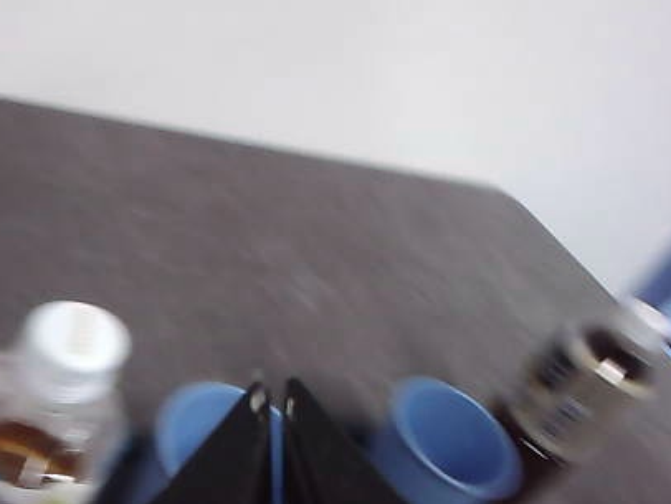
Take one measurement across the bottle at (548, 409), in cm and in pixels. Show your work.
Actual span ≈ 6.8 cm
Endpoints: (520, 382), (593, 452)
Apparent span = √((593 − 520)² + (452 − 382)²) = 101 px
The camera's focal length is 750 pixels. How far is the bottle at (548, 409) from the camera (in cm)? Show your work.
Distance = focal length × actual span ÷ apparent span = 750 × 6.8 ÷ 101 = 50.5 cm
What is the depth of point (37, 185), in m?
0.664
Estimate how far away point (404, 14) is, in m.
0.898
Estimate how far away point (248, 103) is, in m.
0.893
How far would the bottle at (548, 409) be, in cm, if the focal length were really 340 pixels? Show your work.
Distance = focal length × actual span ÷ apparent span = 340 × 6.8 ÷ 101 = 22.9 cm
